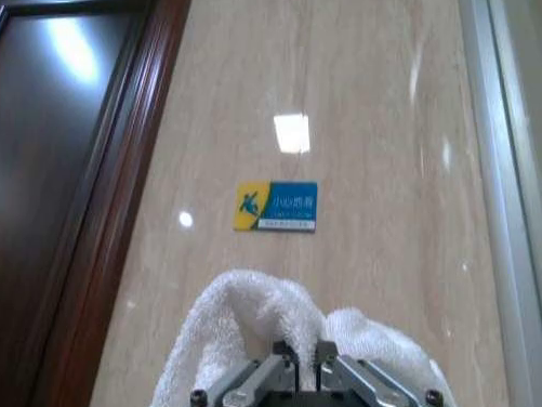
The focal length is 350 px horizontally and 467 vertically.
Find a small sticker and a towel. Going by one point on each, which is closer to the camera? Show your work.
Small sticker: at (268, 206), depth: about 47.8 cm
Towel: at (247, 311), depth: about 21.4 cm
Compare the depths: 21.4 < 47.8
Answer: towel
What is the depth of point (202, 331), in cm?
20.9
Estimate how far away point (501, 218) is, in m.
0.410
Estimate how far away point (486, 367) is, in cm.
37.4
